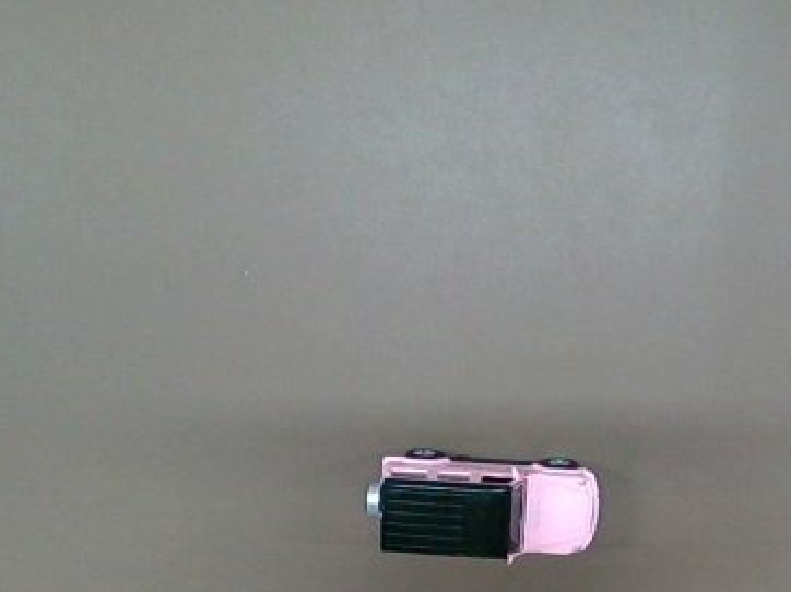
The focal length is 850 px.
width of the pink jeep toy in scene: 5.3 centimetres
the pink jeep toy longest visible dimension: 12.9 centimetres
sensor-to-pink jeep toy distance: 45.4 centimetres
